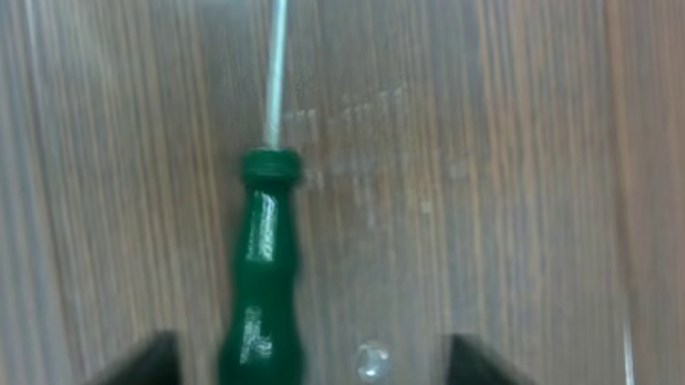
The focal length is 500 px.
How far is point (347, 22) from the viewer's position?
0.453 feet

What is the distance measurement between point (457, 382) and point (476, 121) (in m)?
0.087

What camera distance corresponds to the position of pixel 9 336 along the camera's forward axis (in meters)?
0.130

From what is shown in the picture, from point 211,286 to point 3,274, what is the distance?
5.6 centimetres

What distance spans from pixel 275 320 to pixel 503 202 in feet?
0.248

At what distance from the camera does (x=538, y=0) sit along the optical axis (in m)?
0.147

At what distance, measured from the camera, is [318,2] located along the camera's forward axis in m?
0.136

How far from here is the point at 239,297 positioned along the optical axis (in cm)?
13.1

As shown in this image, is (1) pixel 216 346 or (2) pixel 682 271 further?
(2) pixel 682 271

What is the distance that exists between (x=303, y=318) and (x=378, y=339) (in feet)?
0.077

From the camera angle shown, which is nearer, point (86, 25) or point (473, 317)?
point (86, 25)

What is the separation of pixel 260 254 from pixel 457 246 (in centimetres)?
6.0

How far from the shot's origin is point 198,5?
131 mm

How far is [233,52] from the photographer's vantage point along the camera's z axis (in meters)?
0.133

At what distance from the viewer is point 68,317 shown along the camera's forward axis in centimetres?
13.2

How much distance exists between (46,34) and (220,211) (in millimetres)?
66

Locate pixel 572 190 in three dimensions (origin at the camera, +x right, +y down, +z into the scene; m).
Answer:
(0.070, -0.001, 0.155)

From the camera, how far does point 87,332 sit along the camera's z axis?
0.134m

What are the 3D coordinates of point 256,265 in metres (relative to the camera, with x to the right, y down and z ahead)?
(-0.022, 0.019, 0.128)

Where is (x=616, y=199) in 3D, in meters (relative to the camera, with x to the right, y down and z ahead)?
(0.085, 0.002, 0.158)
